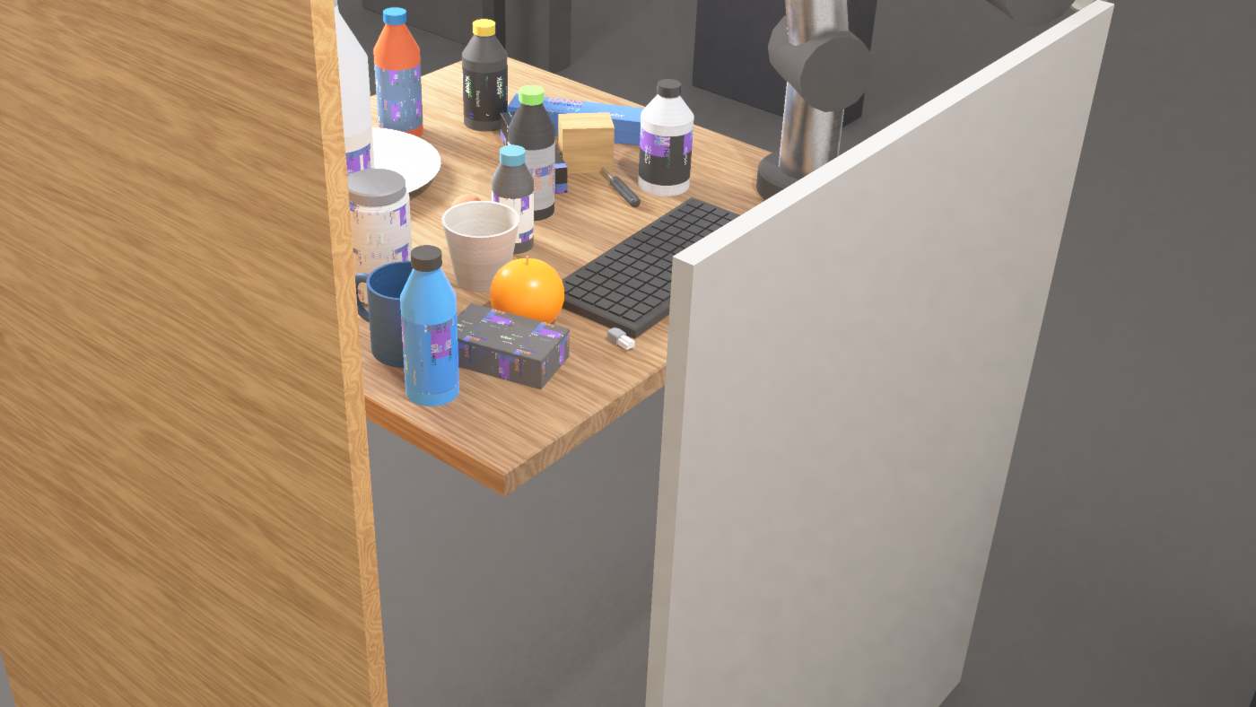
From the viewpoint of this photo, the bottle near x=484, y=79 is 6.5 feet away.
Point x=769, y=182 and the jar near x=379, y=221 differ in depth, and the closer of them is the jar near x=379, y=221.
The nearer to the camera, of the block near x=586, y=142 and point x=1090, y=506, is the block near x=586, y=142.
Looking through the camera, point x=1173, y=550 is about 8.2 feet away.
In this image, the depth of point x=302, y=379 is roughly 3.9 feet.
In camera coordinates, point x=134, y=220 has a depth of 4.1 feet.
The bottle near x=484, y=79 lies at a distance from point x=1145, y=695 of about 4.4 feet.
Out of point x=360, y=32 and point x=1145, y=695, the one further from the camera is point x=360, y=32.
